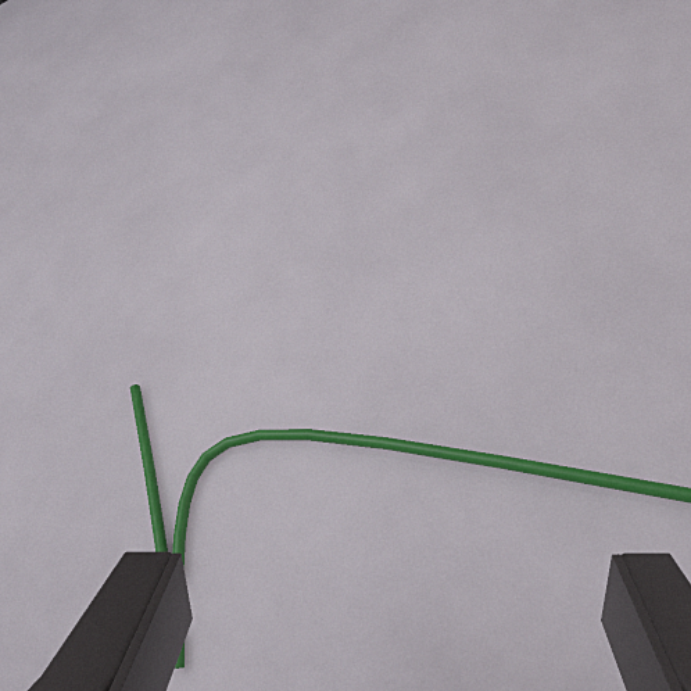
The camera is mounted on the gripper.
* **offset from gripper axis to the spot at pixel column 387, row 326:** left by 3 millimetres and up by 2 millimetres
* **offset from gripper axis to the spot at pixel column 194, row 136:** left by 92 millimetres and up by 48 millimetres
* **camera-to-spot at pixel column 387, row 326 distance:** 214 millimetres
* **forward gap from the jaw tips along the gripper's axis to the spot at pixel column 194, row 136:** 233 millimetres
